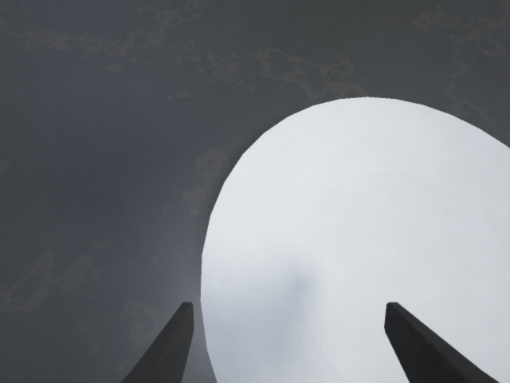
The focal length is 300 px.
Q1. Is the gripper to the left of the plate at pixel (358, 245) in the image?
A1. yes

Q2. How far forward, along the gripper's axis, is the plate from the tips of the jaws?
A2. 2.3 inches or so.

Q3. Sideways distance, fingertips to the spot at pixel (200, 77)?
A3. 1.9 inches left, roughly.

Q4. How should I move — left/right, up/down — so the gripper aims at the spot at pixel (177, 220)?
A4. Roughly 2.0 inches left and 0.5 inches up.

